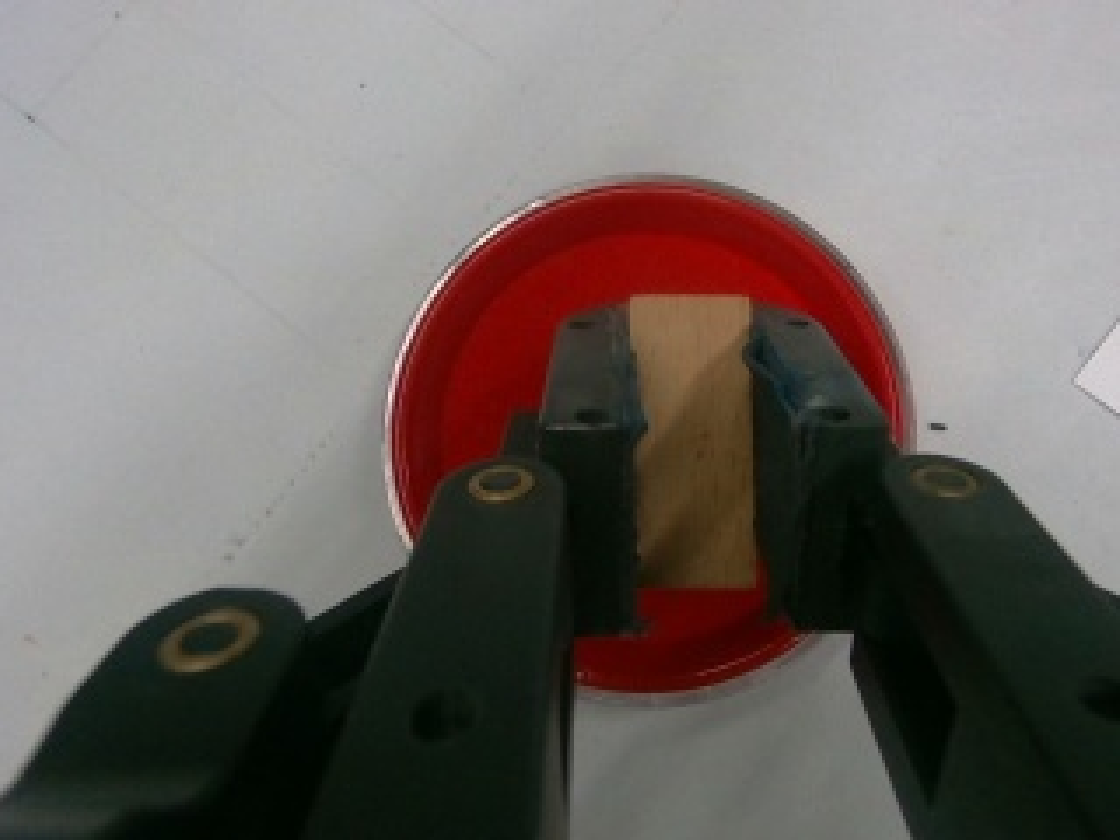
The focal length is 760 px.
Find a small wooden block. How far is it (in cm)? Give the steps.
Location: (687, 327)
Opposite edges: (688, 295), (698, 585)
Apparent size = √((698 − 688)² + (585 − 295)²) = 290 px
Physical size ≈ 3.9 cm
Depth = focal length × physical size ÷ apparent size = 760 × 3.9 ÷ 290 = 10.2 cm
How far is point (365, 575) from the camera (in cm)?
12.6
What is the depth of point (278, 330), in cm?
13.1
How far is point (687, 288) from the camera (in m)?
0.12
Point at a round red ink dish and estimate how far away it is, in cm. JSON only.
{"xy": [614, 239], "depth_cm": 11.7}
